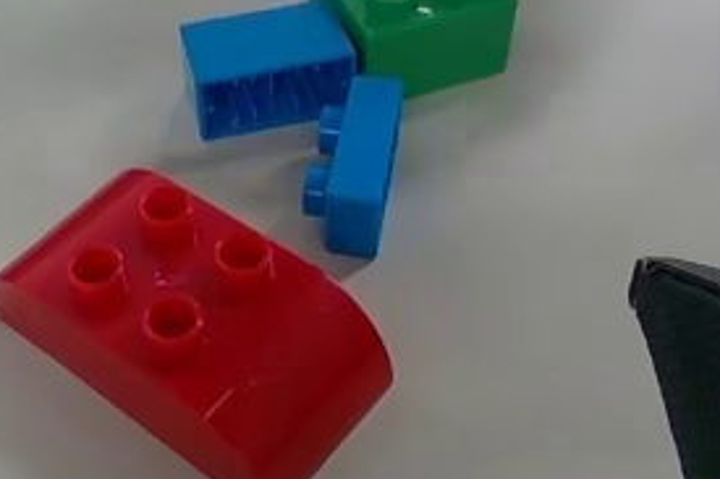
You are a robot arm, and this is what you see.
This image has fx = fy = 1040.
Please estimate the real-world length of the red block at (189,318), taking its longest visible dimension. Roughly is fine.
around 2 inches
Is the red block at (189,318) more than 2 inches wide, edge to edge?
No.
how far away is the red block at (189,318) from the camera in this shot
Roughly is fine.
Its depth is about 6 inches.
